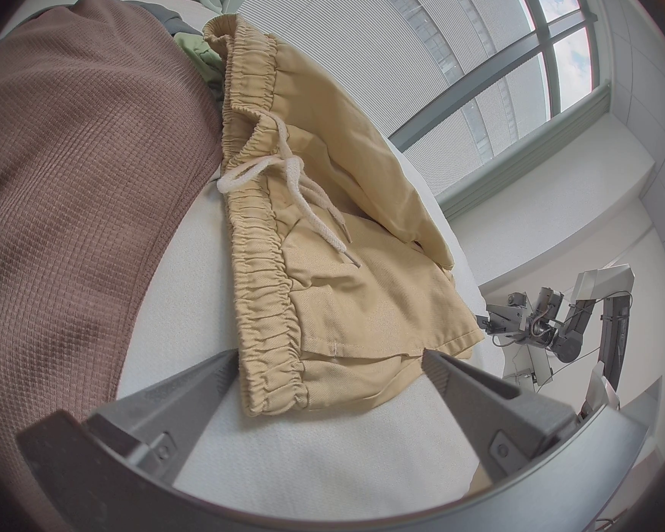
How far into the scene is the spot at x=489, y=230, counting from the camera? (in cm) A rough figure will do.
around 161 centimeters
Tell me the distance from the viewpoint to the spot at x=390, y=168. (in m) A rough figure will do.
around 0.16 meters
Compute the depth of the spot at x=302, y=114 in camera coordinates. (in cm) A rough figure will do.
around 12 centimeters
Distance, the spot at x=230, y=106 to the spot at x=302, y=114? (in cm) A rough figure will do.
around 5 centimeters
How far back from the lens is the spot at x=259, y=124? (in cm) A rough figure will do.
around 10 centimeters
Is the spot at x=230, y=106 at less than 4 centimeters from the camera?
no
